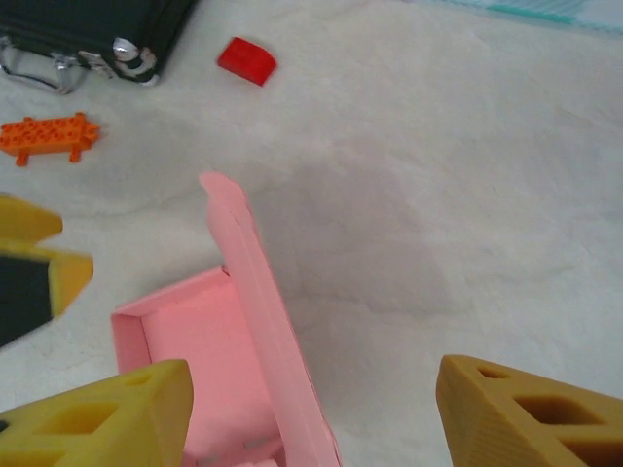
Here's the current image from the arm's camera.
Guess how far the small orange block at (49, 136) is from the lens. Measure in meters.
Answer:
~0.412 m.
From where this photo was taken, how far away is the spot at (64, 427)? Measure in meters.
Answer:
~0.069 m.
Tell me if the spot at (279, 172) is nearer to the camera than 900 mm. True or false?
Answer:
True.
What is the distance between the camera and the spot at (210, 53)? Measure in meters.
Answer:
~0.439 m.
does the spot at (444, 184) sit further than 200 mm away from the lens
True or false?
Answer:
True.
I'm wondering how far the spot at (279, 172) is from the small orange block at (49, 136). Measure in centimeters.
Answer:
~25.7 cm.
